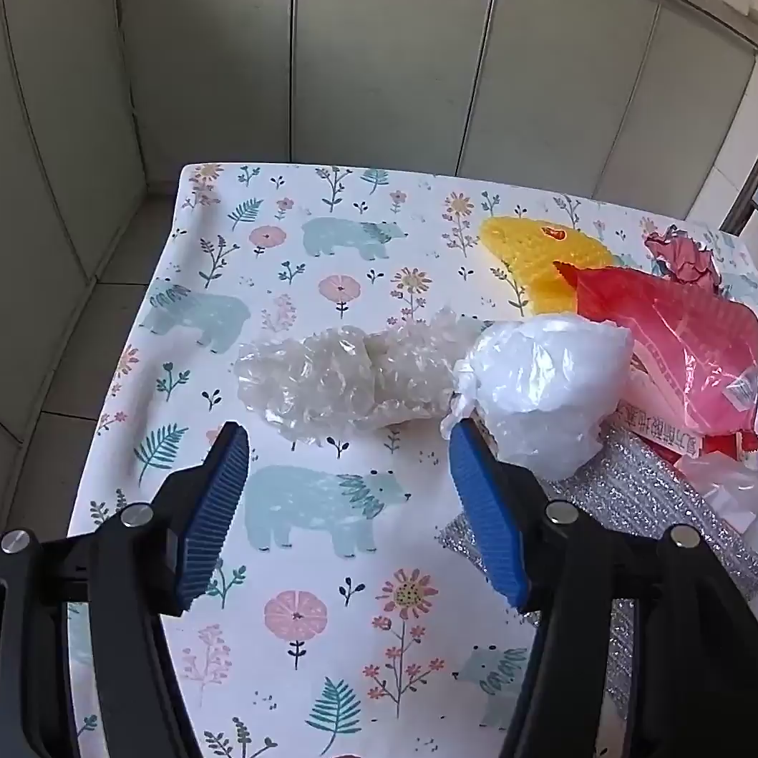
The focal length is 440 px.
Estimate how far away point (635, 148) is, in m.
0.907
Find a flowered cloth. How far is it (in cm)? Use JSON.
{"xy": [337, 632], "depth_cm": 13.1}
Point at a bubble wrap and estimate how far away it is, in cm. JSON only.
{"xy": [333, 383], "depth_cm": 15.7}
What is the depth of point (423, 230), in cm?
28.1
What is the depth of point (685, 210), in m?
1.033
